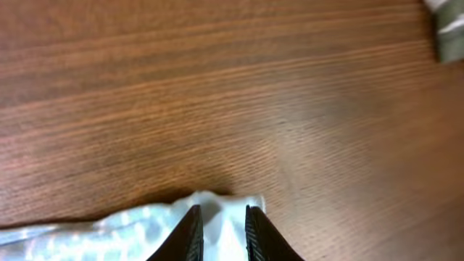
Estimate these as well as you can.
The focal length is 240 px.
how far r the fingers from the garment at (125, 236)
5.9 cm.
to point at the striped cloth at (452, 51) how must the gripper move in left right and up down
17.1 cm right, 5.1 cm up.
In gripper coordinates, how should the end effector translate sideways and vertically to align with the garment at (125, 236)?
5.2 cm left, 2.5 cm down.
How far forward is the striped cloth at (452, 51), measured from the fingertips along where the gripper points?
11.9 cm.
